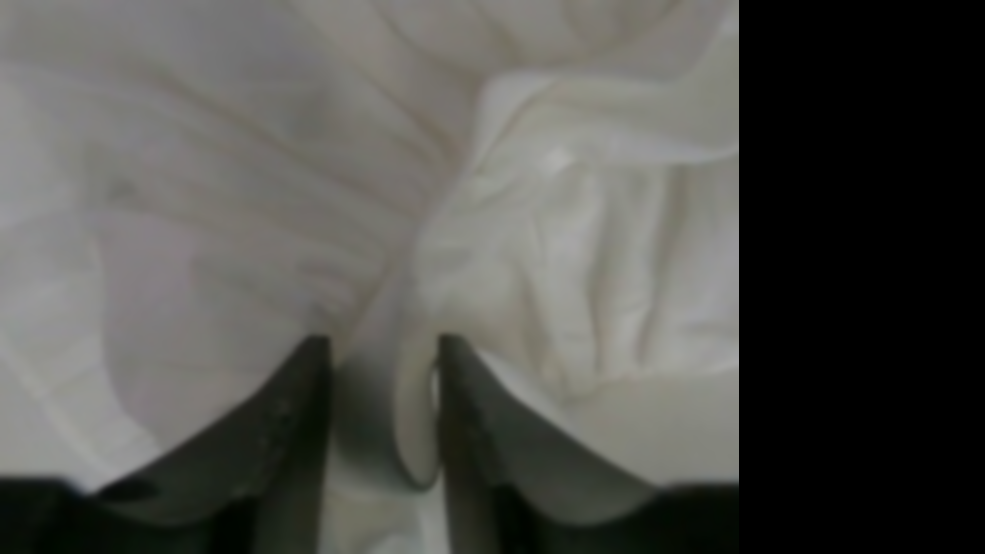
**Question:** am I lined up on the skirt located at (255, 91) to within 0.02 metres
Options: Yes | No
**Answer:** No

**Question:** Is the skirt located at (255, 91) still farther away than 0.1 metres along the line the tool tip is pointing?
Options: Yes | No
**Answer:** No

